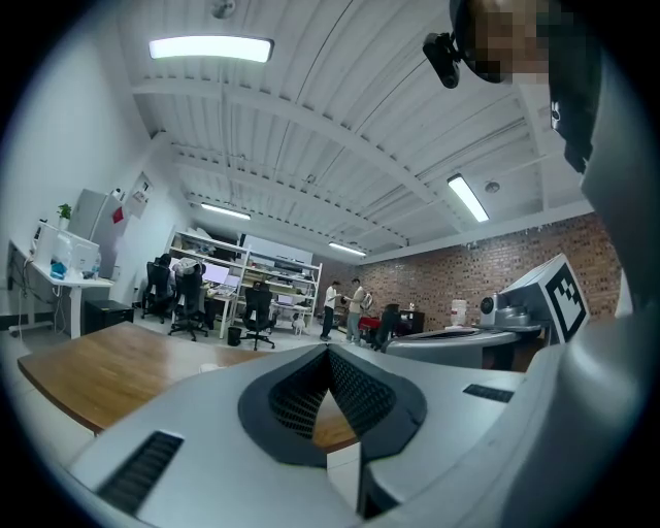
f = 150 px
Query: Say which is more distant from the camera: the point at <230, 340> or the point at <295, 307>.
Result: point at <295, 307>
Query: Which is at less depth: the point at <336, 154> or the point at <418, 238>?
Result: point at <336, 154>
Query: Which has the lower depth value, the point at <294, 118> or the point at <377, 334>?
Result: point at <294, 118>
Query: At what distance from the camera does the point at <389, 196> appear? [metres] Leave out the unit.
Result: 2.44
Query: Taking depth into account, what's the distance between the point at <336, 154> and the point at <295, 307>? [metres] Leave out the unit.
Result: 2.98
